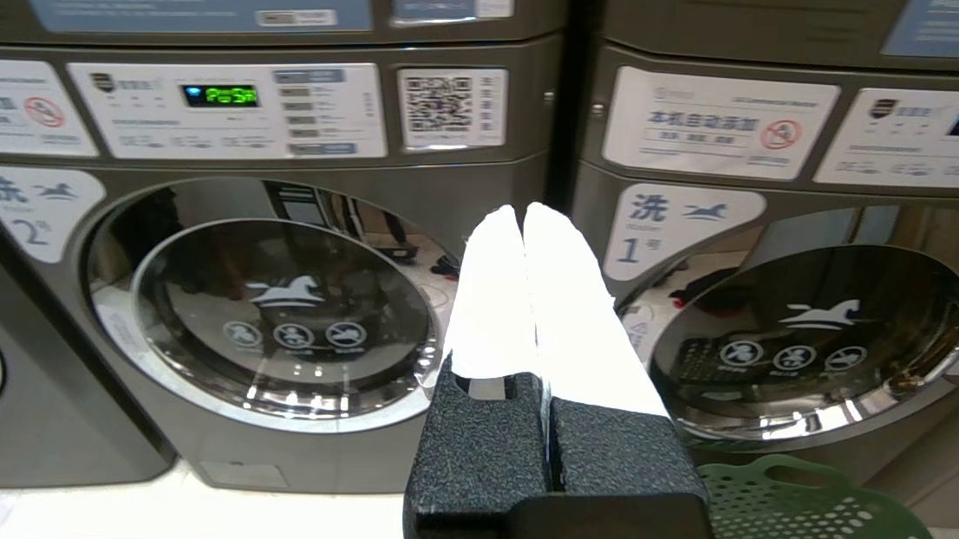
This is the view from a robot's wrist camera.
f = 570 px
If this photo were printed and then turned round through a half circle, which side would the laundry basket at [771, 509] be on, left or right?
left
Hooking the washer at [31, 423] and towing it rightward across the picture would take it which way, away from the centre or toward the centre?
toward the centre
